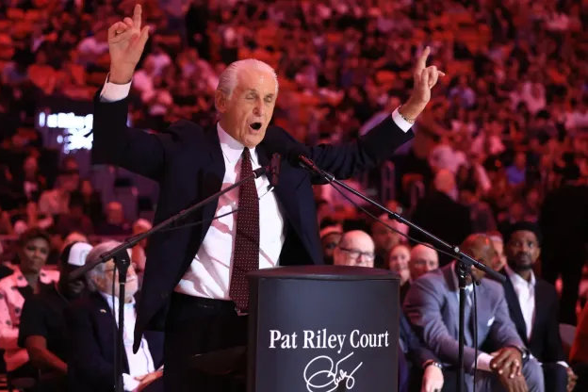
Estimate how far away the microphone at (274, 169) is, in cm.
644.9
